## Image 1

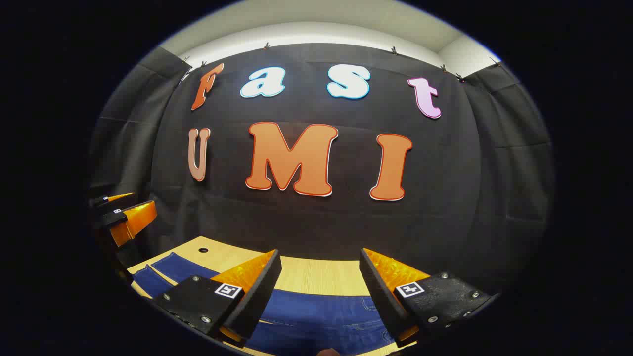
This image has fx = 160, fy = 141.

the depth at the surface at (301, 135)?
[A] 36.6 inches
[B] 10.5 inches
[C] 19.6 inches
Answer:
C
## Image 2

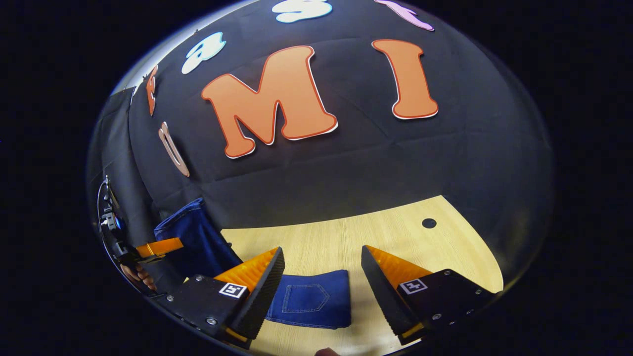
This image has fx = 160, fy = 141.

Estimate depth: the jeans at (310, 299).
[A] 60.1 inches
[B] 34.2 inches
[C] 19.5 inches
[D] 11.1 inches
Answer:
D
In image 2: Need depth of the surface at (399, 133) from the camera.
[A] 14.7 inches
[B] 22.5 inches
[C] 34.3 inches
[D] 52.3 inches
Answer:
A
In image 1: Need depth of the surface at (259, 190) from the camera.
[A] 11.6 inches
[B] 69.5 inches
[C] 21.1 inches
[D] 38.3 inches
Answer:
C
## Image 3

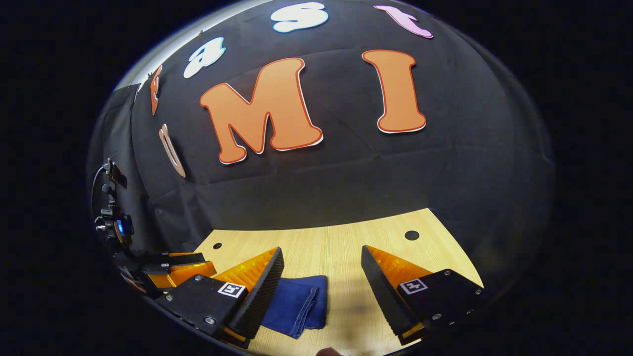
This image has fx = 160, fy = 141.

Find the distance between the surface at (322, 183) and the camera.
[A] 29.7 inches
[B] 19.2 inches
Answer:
B
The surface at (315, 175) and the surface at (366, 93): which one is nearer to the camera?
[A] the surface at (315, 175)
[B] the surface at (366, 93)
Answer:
B
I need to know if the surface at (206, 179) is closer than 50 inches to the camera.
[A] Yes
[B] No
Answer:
A
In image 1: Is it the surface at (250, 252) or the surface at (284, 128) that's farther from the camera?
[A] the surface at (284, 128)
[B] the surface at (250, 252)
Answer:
B
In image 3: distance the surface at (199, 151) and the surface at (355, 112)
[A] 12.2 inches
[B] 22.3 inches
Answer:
B
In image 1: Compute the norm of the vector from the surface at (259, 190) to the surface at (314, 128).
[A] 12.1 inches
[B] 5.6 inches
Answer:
A
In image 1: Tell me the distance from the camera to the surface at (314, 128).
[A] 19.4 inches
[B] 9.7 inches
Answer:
A
